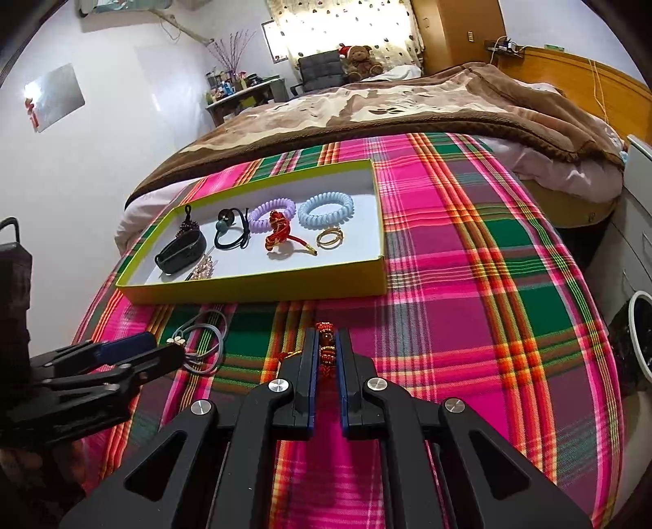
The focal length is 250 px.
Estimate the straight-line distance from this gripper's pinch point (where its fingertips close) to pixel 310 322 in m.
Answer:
0.04

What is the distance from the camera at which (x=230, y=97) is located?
1.89m

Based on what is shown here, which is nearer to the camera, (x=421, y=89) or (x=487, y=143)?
(x=487, y=143)

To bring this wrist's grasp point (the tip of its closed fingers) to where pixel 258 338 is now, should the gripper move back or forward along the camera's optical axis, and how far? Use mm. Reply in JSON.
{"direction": "forward", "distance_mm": 35}

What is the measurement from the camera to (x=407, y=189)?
9.55 inches

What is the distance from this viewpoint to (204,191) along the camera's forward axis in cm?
40.5

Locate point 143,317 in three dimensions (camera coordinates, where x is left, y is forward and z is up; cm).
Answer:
(19.0, 21.1, -4.6)

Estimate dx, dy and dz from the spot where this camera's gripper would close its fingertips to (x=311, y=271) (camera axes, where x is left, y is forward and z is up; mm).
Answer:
(9, 21, 38)

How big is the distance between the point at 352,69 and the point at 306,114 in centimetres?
157.1

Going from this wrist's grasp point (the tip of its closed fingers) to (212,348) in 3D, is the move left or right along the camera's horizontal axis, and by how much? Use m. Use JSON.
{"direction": "left", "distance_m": 0.082}

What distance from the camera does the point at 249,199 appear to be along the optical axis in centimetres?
28.6

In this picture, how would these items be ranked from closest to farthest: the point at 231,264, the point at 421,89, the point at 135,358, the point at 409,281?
the point at 135,358
the point at 409,281
the point at 231,264
the point at 421,89

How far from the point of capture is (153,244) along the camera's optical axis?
272mm

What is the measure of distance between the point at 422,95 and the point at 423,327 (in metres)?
1.22

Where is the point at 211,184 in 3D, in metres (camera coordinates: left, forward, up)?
(0.211, 0.416, 0.168)

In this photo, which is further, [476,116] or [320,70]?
[320,70]

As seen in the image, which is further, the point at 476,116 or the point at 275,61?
the point at 275,61

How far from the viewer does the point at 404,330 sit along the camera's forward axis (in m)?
0.14

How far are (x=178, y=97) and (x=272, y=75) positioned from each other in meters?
1.03

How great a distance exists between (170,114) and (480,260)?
2.33m

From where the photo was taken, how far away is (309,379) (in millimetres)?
80

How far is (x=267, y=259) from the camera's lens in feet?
0.71

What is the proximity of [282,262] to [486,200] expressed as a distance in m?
0.20

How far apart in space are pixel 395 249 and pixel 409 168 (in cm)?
14.5

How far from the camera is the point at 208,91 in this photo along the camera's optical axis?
1.87 m

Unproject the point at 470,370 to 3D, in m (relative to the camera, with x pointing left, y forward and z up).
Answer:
(-0.081, 0.114, -0.054)

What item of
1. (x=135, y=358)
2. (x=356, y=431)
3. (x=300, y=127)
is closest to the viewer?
(x=356, y=431)
